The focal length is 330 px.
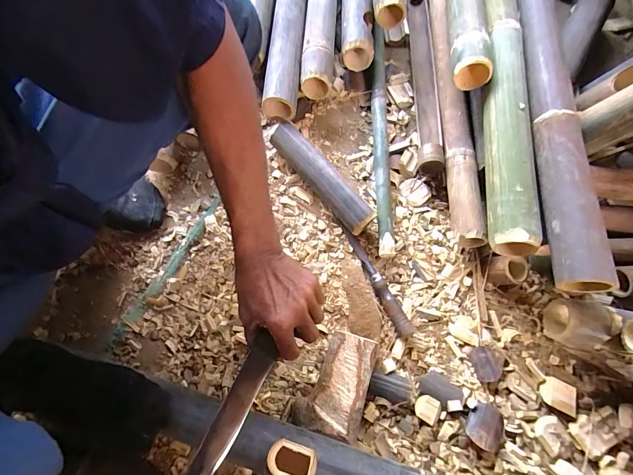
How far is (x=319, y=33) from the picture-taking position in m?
0.654

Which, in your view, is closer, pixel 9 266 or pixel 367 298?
pixel 9 266

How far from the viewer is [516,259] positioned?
546 mm

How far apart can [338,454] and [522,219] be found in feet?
1.276

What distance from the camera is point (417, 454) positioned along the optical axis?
0.484 meters

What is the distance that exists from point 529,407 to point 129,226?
70.7 cm

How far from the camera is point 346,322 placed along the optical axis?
1.803 ft

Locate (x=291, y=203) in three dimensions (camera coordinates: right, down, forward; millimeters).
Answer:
(-46, -63, 619)

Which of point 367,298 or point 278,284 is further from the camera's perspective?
point 367,298

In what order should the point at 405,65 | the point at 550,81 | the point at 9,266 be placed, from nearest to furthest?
1. the point at 9,266
2. the point at 550,81
3. the point at 405,65

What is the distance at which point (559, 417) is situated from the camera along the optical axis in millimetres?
499

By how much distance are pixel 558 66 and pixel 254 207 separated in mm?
555

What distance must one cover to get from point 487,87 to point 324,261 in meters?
0.424

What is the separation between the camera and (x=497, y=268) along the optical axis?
1.779 ft

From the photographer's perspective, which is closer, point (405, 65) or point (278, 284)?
point (278, 284)

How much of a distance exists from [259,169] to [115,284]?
1.200ft

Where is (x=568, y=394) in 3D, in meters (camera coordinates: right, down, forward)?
(0.392, 0.244, 0.515)

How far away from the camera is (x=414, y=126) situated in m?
0.679

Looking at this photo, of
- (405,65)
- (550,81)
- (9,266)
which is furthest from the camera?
(405,65)

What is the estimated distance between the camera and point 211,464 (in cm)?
35.9

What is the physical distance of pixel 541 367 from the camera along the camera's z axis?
0.531m

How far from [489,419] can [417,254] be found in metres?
0.269

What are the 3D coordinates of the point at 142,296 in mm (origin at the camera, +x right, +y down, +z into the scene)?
(-291, 99, 553)
